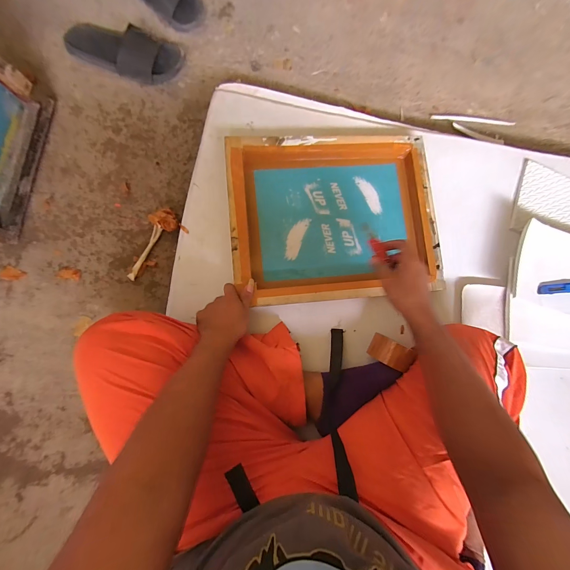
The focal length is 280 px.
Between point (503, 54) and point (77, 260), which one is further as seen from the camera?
point (503, 54)

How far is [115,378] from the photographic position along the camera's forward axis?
1.340 feet

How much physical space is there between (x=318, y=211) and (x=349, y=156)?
148 millimetres

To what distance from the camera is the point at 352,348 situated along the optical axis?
24.67 inches

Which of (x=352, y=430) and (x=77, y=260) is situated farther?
(x=77, y=260)

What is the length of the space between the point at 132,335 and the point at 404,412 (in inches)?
18.21

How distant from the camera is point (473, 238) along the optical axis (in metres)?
0.70

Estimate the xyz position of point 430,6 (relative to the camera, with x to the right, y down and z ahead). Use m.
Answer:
(0.424, -0.810, 0.813)

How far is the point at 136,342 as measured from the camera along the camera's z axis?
0.43m

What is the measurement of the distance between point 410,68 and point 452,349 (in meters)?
0.81

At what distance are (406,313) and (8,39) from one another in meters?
1.06

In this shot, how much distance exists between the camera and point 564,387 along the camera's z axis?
65.1cm

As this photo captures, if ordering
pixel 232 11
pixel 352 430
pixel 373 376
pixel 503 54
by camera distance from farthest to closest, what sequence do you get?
pixel 503 54 → pixel 232 11 → pixel 373 376 → pixel 352 430

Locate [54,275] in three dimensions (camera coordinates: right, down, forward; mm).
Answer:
(-514, -21, 624)

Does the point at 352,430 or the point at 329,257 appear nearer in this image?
the point at 352,430

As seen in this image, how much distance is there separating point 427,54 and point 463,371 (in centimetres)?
89.7

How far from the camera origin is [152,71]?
2.223 ft

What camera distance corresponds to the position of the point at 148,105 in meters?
0.69

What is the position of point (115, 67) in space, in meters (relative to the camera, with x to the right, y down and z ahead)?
(-0.405, -0.522, 0.669)

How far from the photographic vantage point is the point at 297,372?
0.53m

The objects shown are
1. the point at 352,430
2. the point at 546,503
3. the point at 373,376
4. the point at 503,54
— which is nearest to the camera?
the point at 546,503

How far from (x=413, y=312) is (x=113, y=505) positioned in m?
0.43

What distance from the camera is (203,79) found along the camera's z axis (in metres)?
0.72
